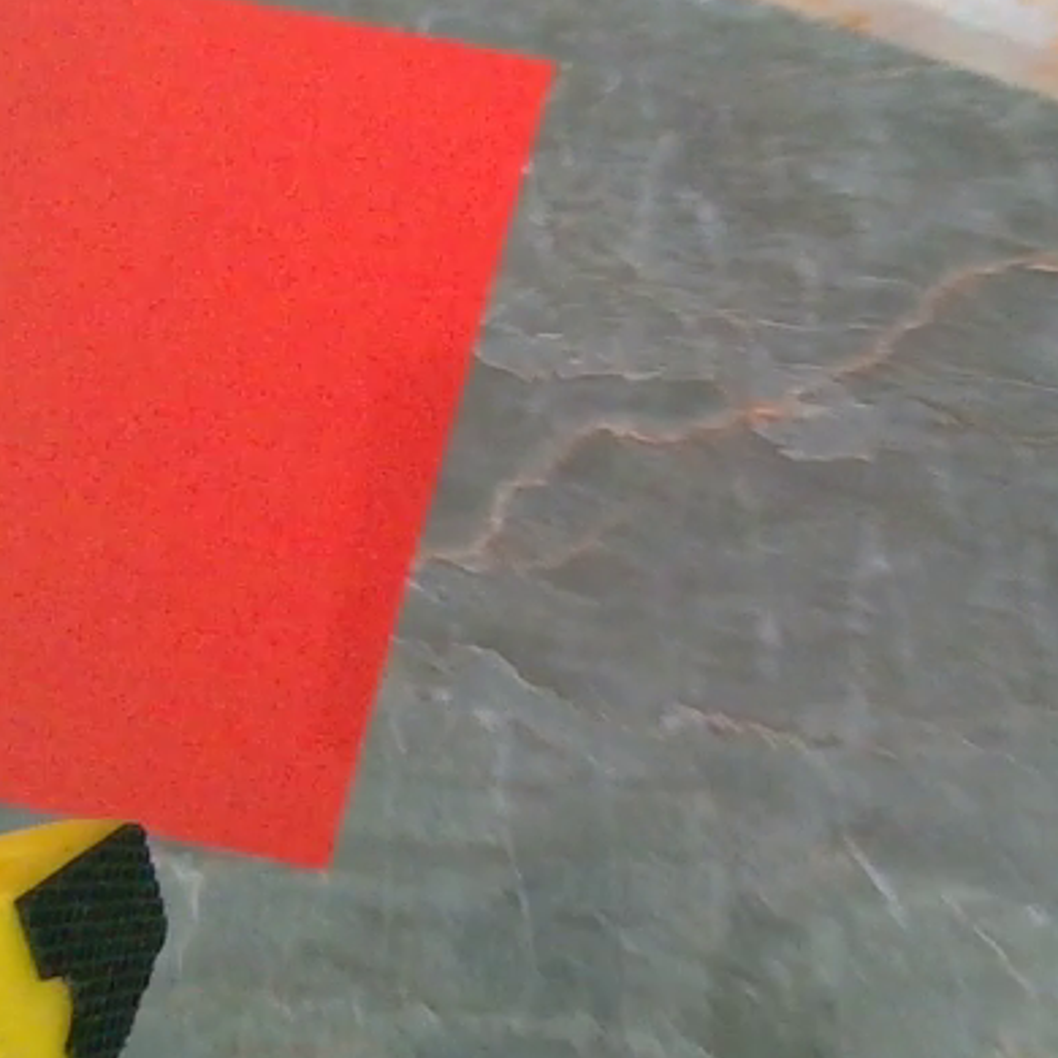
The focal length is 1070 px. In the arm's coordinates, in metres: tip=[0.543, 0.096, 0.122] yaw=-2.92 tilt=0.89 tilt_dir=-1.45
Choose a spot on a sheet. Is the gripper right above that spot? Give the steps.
Sheet: at (96, 364)
Spot straight below the gripper: (575, 918)
Gap right in the picture ≈ -0.101 m
Gap up in the picture ≈ 0.106 m
Picture right, in the arm's axes = (cos(yaw), sin(yaw)) = (cos(-2.92), sin(-2.92)) = (-0.976, -0.220)
Picture up, in the arm's axes = (-sin(yaw), cos(yaw)) = (0.220, -0.976)
Move = gap right × picture right + gap up × picture up = -0.101 × (-0.976, -0.220) + 0.106 × (0.220, -0.976) = (0.122, -0.081) m
New position = tip + move = (0.543, 0.096) + (0.122, -0.081) = (0.665, 0.015) m
Distance to move = √(0.122² + (-0.081)²) = 0.146 m
Lined up (within 0.02 m)? 0.146 ≥ 0.02, so no
